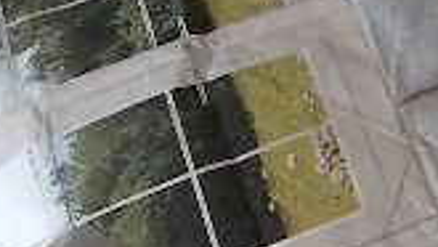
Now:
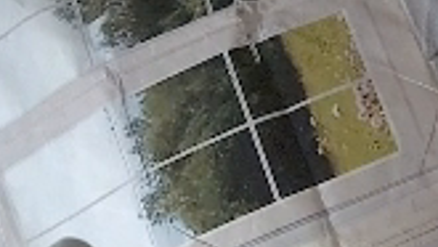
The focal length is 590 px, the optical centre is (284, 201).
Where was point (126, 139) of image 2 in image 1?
[51, 187]
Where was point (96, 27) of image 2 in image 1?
[25, 60]
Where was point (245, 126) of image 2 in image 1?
[186, 176]
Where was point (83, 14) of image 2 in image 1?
[12, 44]
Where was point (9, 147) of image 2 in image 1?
out of view
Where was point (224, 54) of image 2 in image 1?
[166, 94]
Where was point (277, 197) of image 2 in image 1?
out of view
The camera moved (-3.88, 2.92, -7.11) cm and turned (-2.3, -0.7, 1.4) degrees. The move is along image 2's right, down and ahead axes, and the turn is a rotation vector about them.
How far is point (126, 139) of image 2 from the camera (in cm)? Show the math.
In image 1: (51, 187)
Lens distortion: small, but non-square pixels can throw off triangulation
Depth by eye: about 58.5 cm
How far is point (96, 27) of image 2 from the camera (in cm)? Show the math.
In image 1: (25, 60)
Lens distortion: small, but non-square pixels can throw off triangulation
Depth by eye: about 60.4 cm
